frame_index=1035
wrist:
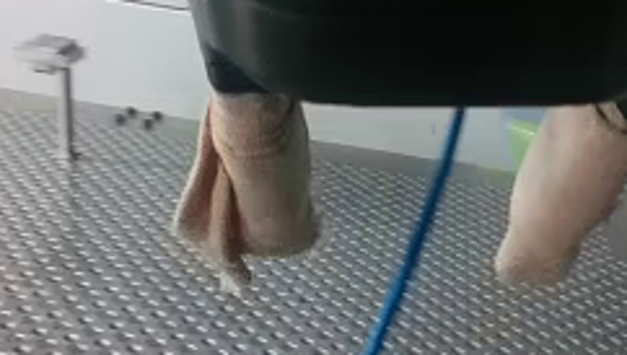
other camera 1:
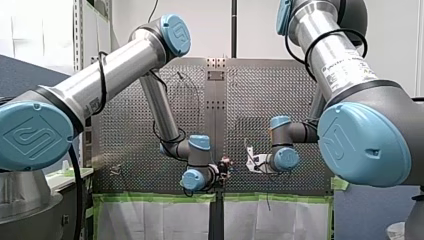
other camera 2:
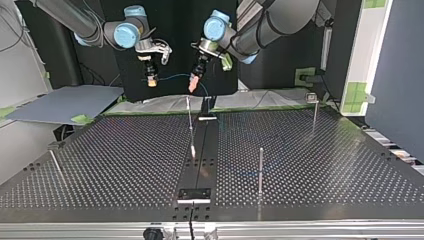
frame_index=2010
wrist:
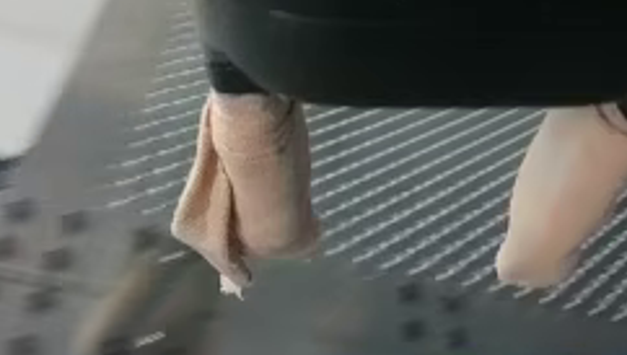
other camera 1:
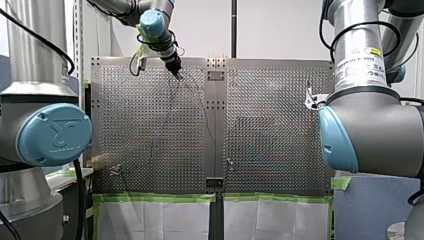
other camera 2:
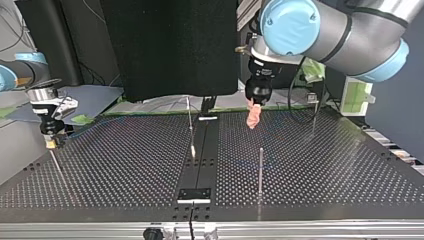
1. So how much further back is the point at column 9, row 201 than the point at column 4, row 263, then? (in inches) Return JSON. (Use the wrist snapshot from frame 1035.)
{"answer_in": 3.6}
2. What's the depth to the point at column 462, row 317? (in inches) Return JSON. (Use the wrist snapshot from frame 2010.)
{"answer_in": 20.1}
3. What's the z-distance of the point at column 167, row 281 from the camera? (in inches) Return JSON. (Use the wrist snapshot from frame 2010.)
{"answer_in": 18.1}
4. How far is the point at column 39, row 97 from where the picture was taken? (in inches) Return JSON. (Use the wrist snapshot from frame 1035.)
{"answer_in": 35.9}
